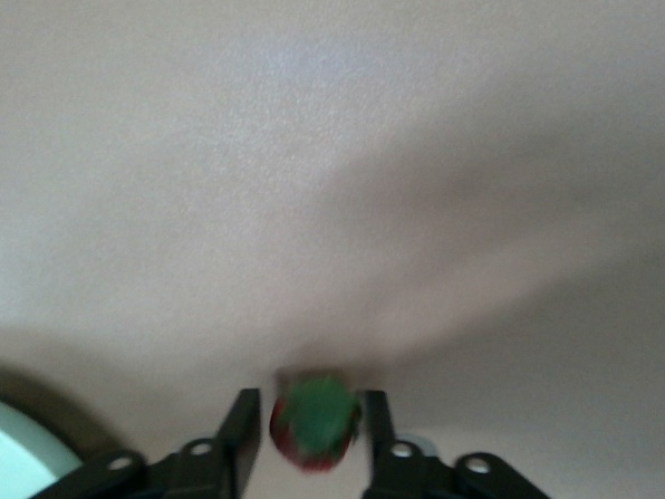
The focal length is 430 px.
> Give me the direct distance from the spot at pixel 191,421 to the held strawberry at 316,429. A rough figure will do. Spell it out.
seven centimetres
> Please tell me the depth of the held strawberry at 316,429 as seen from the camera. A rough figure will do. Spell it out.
fourteen centimetres
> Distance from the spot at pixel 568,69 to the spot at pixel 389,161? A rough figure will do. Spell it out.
six centimetres
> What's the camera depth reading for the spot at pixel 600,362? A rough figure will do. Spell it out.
fourteen centimetres
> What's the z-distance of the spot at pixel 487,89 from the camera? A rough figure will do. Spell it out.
thirteen centimetres
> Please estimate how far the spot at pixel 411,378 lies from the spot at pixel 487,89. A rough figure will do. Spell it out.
ten centimetres
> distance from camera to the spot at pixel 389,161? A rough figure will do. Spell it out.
fourteen centimetres
